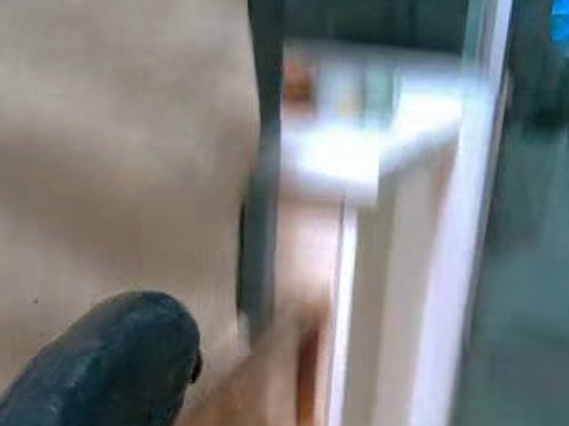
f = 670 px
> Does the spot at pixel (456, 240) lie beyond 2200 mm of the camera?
No
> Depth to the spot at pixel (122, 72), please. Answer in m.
Depth: 0.381 m.
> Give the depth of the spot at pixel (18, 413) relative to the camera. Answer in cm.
Roughly 6.6 cm.
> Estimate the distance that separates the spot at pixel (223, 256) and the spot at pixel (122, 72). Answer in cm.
About 19.9 cm apart.
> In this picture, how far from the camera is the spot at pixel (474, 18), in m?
Its depth is about 1.222 m.
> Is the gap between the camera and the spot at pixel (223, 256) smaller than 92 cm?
Yes
